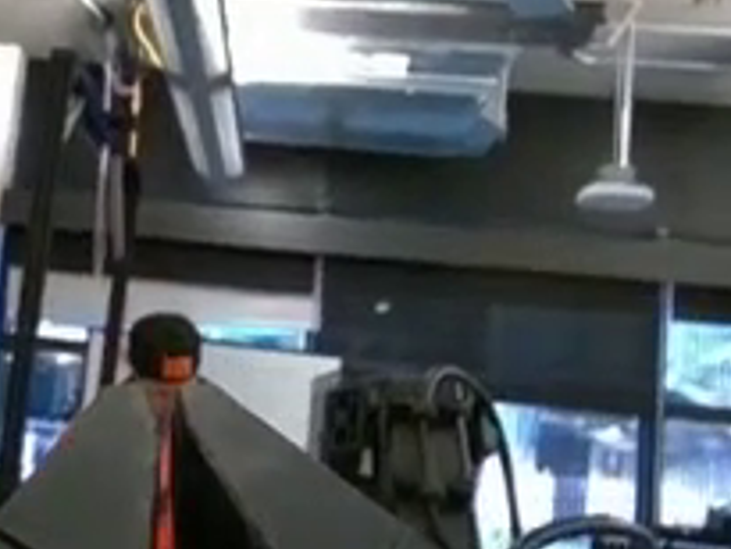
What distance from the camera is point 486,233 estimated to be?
534.8cm

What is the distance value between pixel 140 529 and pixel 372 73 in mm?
4847

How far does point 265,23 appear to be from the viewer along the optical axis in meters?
4.55

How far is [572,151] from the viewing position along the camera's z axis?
546.9cm

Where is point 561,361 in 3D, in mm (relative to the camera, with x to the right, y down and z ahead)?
(784, 366, 5259)

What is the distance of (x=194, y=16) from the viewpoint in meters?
4.00

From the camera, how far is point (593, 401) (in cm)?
522.8

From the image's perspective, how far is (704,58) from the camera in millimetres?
5111

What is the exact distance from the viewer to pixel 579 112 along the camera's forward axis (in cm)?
552.0

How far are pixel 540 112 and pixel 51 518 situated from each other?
5547 mm

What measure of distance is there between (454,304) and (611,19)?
1476 mm

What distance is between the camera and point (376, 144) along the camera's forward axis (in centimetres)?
531.2

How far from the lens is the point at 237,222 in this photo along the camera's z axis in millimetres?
5340

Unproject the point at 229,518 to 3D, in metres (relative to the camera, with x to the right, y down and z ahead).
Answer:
(-0.009, 0.017, 0.080)

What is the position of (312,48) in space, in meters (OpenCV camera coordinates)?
(-0.230, -0.911, 4.734)
